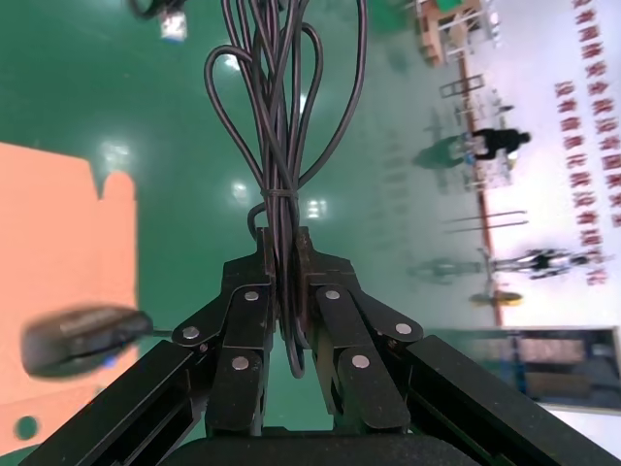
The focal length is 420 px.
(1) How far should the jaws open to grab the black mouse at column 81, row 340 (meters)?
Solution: Best guess: 0.081 meters.
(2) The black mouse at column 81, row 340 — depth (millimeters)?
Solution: The black mouse at column 81, row 340 sits about 533 millimeters away.
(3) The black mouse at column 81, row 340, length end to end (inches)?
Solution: That's around 7.2 inches.
